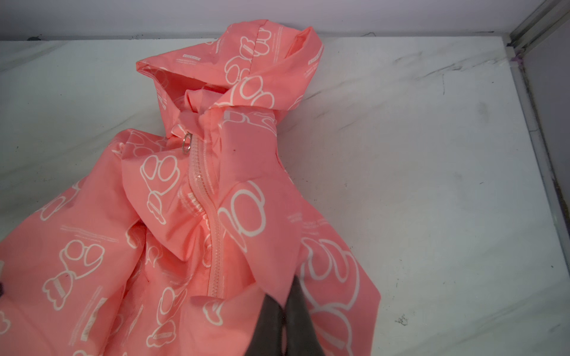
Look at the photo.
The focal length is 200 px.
<question>Which of the point at (x=181, y=35) and the point at (x=373, y=66) is at the front, depth-wise?
A: the point at (x=373, y=66) B: the point at (x=181, y=35)</question>
<answer>A: the point at (x=373, y=66)</answer>
<question>distance from the point at (x=181, y=35) to the point at (x=84, y=21)?
A: 3.7in B: 7.7in</question>
<answer>B: 7.7in</answer>
<question>10in: is the point at (x=146, y=186) farther than that from the camera?
A: No B: Yes</question>
<answer>A: No</answer>
<question>Is the point at (x=84, y=21) nearer to the camera than the point at (x=375, y=247), or the other way round?
A: the point at (x=375, y=247) B: the point at (x=84, y=21)</question>
<answer>A: the point at (x=375, y=247)</answer>
<question>i need the depth for the point at (x=123, y=312)
A: 8.1in B: 14.5in</question>
<answer>A: 8.1in</answer>
<question>How long would a straight line from the point at (x=146, y=186) to the point at (x=123, y=312) be?
A: 2.5in B: 1.2in C: 5.1in</question>
<answer>C: 5.1in</answer>
<question>How far into the scene is the point at (x=469, y=188), counting from the camera?
A: 10.7in B: 1.1in C: 4.9in D: 2.3in</question>
<answer>A: 10.7in</answer>
